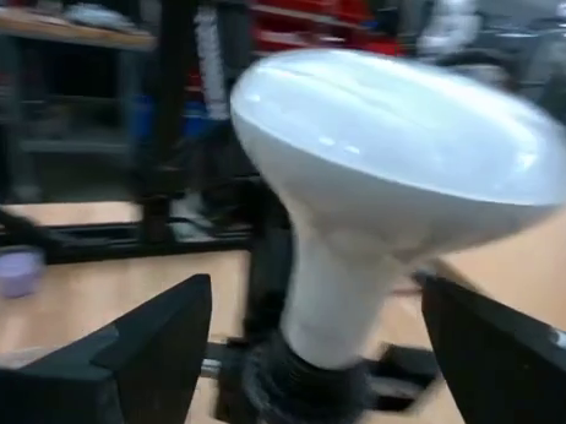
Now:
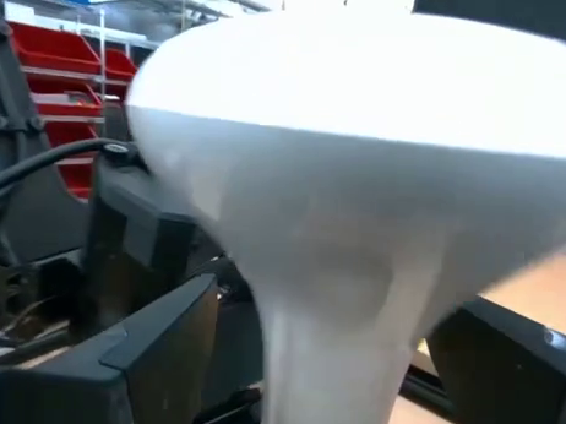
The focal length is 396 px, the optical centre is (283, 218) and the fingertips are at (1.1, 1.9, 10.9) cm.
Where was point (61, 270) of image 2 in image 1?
[248, 189]
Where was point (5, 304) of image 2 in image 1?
[214, 203]
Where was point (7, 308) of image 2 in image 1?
[215, 205]
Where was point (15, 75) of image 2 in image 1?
[245, 36]
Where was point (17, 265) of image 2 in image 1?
[227, 176]
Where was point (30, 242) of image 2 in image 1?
[236, 162]
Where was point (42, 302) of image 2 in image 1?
[235, 207]
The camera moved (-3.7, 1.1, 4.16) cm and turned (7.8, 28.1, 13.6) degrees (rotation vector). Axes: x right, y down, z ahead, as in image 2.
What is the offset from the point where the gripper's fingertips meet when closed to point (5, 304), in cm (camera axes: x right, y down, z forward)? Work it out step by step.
Same point in image 1: (214, 203)
Lens distortion: small, but there's too little parallax to triangulate reliably
Depth ≈ 19.5 cm
Right of the camera ≈ -13.9 cm
Down from the camera ≈ 4.3 cm
Offset = (right, down, depth) - fingertips = (-13.9, 4.3, 19.5) - (1.1, 1.9, 10.9) = (-15.0, 2.4, 8.6) cm
Would closing now pinch that exact spot? no
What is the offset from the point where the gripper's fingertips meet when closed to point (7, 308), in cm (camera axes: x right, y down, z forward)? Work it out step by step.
Same point in image 1: (215, 205)
Lens distortion: small, but there's too little parallax to triangulate reliably
Depth ≈ 19.7 cm
Right of the camera ≈ -13.9 cm
Down from the camera ≈ 4.5 cm
Offset = (right, down, depth) - fingertips = (-13.9, 4.5, 19.7) - (1.1, 1.9, 10.9) = (-15.0, 2.6, 8.8) cm
Would closing now pinch that exact spot? no
